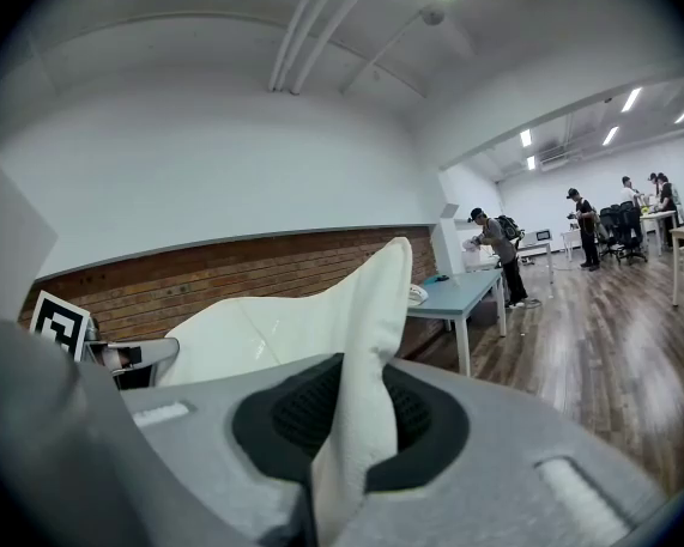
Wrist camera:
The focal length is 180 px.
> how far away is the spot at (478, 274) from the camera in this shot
1.56 m
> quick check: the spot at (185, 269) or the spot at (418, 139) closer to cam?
The spot at (185, 269)
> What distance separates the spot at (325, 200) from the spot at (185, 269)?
1.03 m
